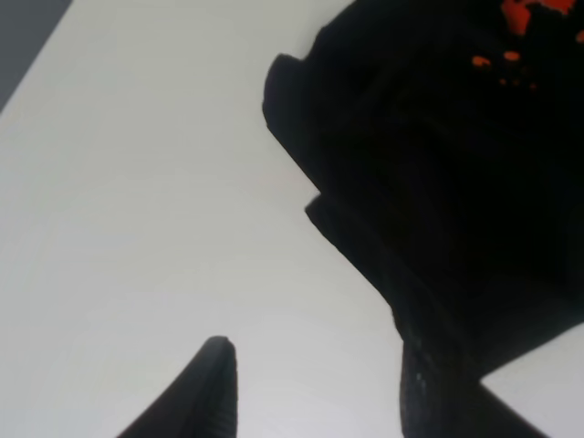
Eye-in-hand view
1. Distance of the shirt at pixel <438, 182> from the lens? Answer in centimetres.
26.4 cm.
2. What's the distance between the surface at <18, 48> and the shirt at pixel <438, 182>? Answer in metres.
0.278 m.
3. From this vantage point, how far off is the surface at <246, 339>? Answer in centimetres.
30.7 cm.
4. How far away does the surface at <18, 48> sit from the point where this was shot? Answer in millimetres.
356 mm.
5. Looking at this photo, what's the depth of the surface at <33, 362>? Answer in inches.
14.3 in.
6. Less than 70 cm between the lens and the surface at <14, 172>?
Yes.
